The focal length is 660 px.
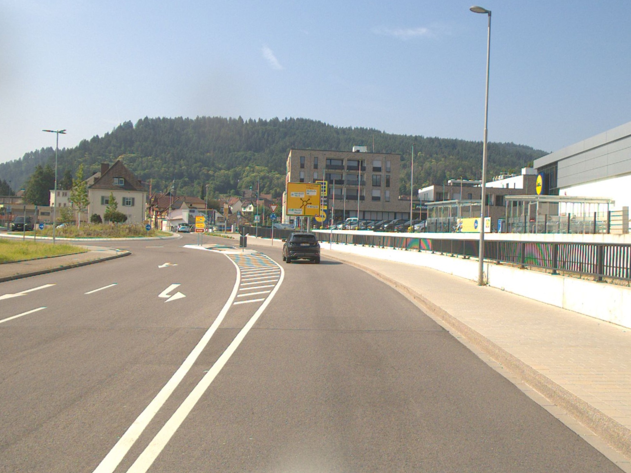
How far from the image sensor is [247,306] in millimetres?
13979

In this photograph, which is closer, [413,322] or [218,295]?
[413,322]

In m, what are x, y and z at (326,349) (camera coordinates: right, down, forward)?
(0.15, 1.47, 9.02)

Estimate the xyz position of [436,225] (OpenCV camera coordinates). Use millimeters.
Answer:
(10261, -891, 55919)

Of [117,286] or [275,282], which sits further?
[275,282]

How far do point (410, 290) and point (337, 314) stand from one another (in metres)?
4.71

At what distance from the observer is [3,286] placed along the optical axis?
19068 millimetres

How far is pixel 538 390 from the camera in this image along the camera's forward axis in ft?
21.6

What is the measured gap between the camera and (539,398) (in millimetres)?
6347

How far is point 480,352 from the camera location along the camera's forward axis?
29.2 ft

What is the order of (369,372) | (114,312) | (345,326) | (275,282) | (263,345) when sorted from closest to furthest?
(369,372) → (263,345) → (345,326) → (114,312) → (275,282)

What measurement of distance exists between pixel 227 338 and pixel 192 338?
1.76 feet

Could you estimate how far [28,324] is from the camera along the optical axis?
1104 cm

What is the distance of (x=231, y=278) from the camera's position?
23.3 m

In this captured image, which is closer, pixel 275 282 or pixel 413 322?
pixel 413 322

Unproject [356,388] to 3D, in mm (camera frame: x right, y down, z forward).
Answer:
(430, 1498, 6825)

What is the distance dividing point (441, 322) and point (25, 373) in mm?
7078

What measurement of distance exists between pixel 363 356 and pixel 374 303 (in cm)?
638

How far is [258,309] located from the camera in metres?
13.5

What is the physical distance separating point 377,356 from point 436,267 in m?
22.1

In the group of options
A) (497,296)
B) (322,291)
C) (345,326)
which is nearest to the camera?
(345,326)

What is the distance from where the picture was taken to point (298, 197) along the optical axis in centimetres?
5977

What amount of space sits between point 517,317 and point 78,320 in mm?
7701
